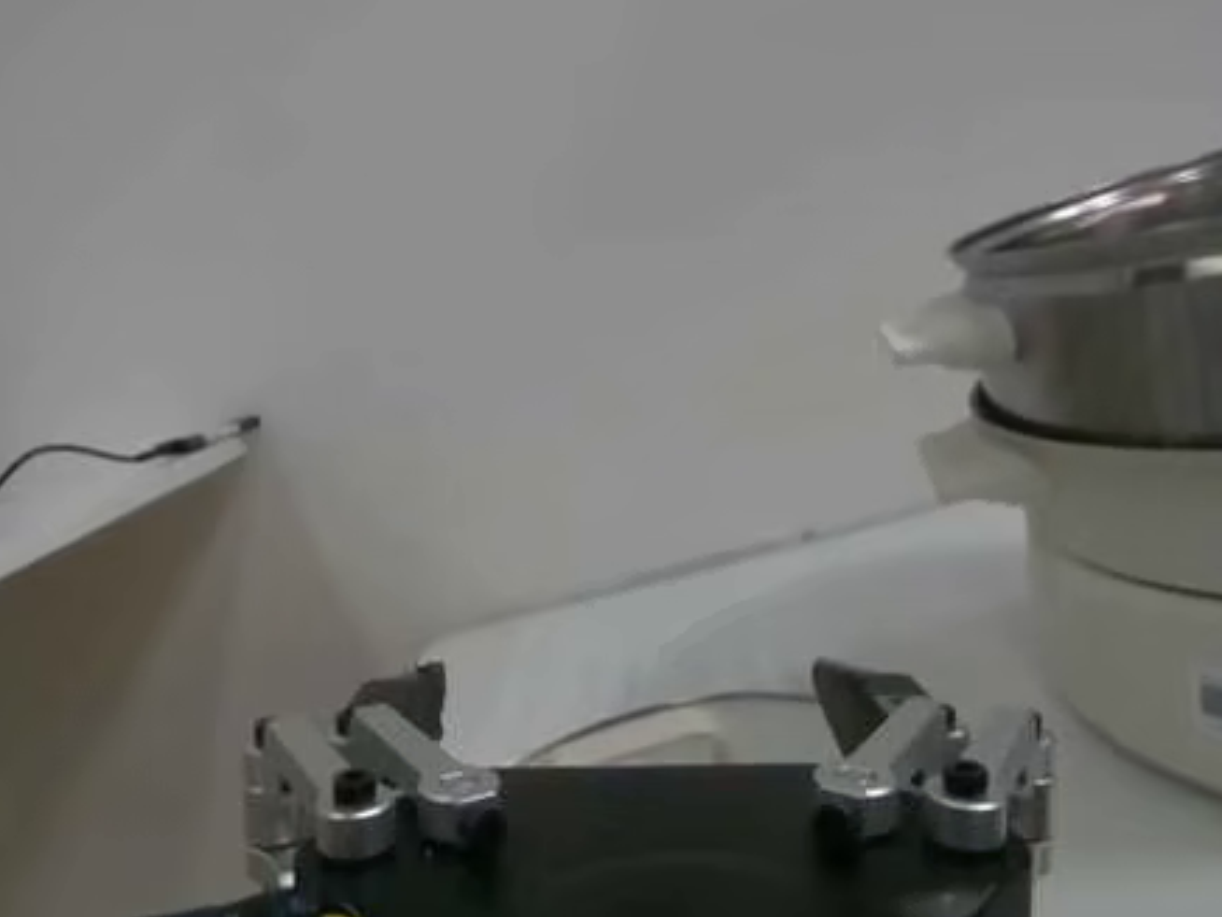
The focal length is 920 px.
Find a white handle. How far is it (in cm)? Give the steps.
Pixel: (957, 335)
Opposite edges: (881, 332), (1013, 332)
Size in the image = 1013 - 881 = 132 px
Physical size ~ 5.2 cm
Distance = focal length * physical size / size in the image = 920 * 5.2 / 132 = 36.2 cm
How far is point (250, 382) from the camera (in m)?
0.743
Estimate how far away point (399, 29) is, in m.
0.672
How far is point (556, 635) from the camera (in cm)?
69.7
